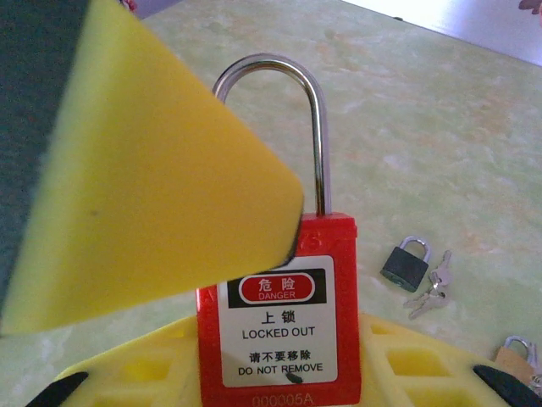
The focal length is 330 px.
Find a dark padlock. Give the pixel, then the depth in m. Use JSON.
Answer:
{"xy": [405, 265], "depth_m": 0.282}

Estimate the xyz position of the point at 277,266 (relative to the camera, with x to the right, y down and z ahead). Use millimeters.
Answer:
(1, 14, 76)

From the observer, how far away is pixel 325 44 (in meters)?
0.510

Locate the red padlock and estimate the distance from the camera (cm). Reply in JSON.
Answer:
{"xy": [279, 339], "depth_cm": 7.5}

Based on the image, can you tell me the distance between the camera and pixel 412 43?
512mm

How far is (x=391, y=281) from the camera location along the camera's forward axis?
0.285 m

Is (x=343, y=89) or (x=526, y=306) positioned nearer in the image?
(x=526, y=306)

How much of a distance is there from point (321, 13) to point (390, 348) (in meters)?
0.618

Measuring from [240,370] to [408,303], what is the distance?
0.778 feet

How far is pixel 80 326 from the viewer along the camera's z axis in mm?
263

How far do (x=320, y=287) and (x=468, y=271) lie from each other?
27.4 centimetres

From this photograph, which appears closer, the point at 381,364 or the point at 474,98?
the point at 381,364

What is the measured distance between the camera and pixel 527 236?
0.312 metres

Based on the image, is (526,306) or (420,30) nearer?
(526,306)

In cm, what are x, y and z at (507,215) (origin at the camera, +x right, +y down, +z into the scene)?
(23.5, 1.2, 32.7)

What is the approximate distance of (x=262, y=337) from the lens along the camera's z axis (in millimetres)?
74

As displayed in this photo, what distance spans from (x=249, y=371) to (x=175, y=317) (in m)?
0.213

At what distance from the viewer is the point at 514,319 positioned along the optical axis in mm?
268

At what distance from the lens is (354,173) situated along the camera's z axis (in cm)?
35.8
